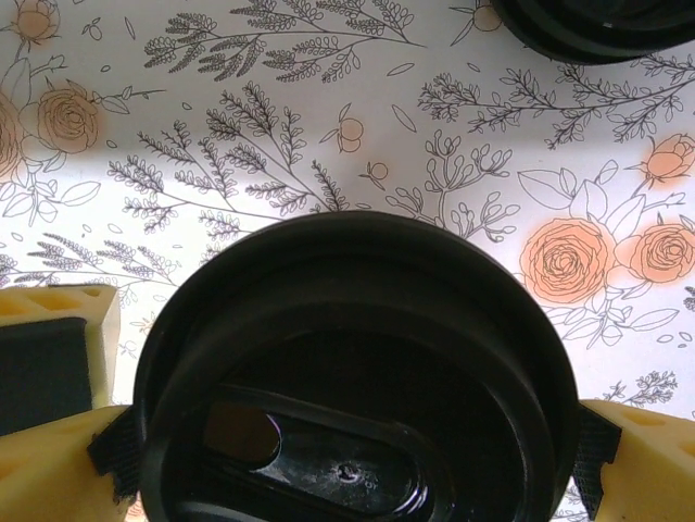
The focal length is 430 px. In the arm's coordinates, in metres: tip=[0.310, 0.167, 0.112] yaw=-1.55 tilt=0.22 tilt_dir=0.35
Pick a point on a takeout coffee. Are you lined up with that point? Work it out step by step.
Takeout coffee: pixel (359, 360)
Going straight down, the gripper lands at: (356, 422)
Offset right in the picture ≈ 0.001 m
Offset up in the picture ≈ 0.022 m
Picture right, in the arm's axes = (cos(yaw), sin(yaw)) = (cos(-1.55), sin(-1.55)) = (0.021, -1.000)
Picture up, in the arm's axes = (-sin(yaw), cos(yaw)) = (1.000, 0.021)
Move = offset right × picture right + offset up × picture up = 0.001 × (0.021, -1.000) + 0.022 × (1.000, 0.021) = (0.022, -0.001) m
Target = tip + move = (0.310, 0.167) + (0.022, -0.001) = (0.332, 0.166) m
Distance to move = √(0.022² + (-0.001)²) = 0.022 m
Lined up (within 0.02 m)? 0.022 ≥ 0.02, so no
